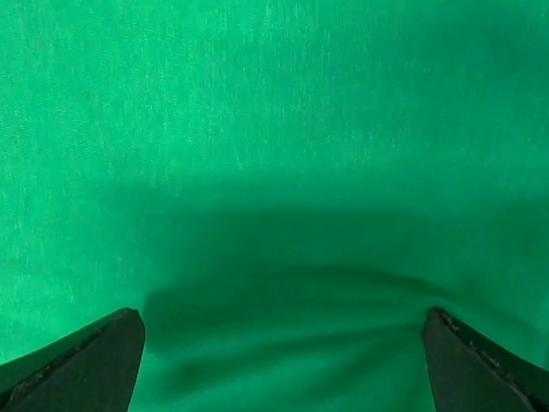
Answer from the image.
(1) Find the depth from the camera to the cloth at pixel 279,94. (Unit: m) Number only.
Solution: 0.128
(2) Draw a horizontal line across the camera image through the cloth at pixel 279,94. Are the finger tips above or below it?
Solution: Below.
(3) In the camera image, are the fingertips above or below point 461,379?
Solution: Above.
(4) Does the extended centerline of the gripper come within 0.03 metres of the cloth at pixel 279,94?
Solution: Nope.
